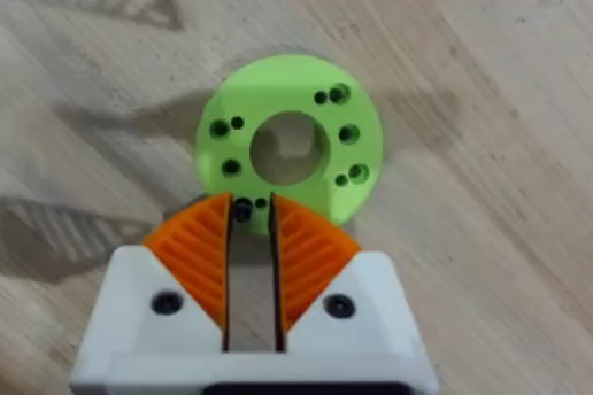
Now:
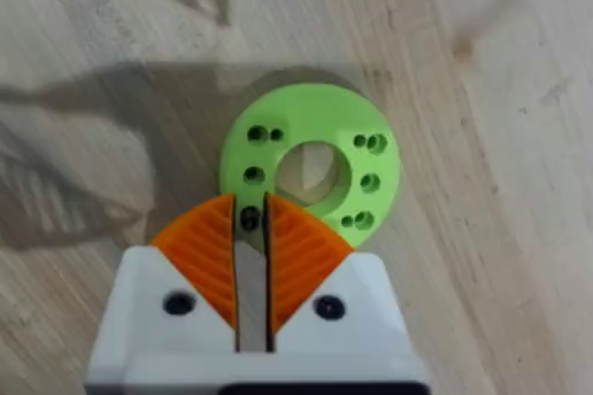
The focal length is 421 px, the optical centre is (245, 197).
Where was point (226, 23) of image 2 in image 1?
[180, 27]
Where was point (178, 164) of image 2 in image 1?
[172, 170]
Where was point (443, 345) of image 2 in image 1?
[507, 296]
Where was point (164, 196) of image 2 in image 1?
[168, 204]
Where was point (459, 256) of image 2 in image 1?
[495, 195]
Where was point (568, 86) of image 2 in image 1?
out of view
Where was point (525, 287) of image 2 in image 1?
[590, 212]
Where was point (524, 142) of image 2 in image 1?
[533, 54]
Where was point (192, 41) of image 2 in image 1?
[153, 53]
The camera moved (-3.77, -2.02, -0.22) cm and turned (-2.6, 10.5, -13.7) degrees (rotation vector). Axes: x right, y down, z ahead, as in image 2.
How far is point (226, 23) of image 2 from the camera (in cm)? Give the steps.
Same point in image 1: (180, 27)
Lens distortion: small
Corrected for the turn = (180, 27) rotated by (2.6, -10.5, 13.7) degrees = (144, -23)
Shift in x = 144 - 226 = -82 px
Pixels from centre = 144 - 245 = -101 px
Depth = (focal length * move right - pixels from centre * move ahead) / shift = (421 * (-3.77) - (-101) * (-0.22)) / (-82) = (-1587.17 - 22.22) / (-82) = -1609.39 / (-82) = 19.6 cm
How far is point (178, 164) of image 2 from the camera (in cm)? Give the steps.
Same point in image 1: (172, 170)
Lens distortion: small
Corrected for the turn = (172, 170) rotated by (2.6, -10.5, 13.7) degrees = (101, 122)
Shift in x = 101 - 178 = -77 px
Pixels from centre = 101 - 245 = -144 px
Depth = (focal length * move right - pixels from centre * move ahead) / shift = (421 * (-3.77) - (-144) * (-0.22)) / (-77) = (-1587.17 - 31.68) / (-77) = -1618.85 / (-77) = 21.0 cm
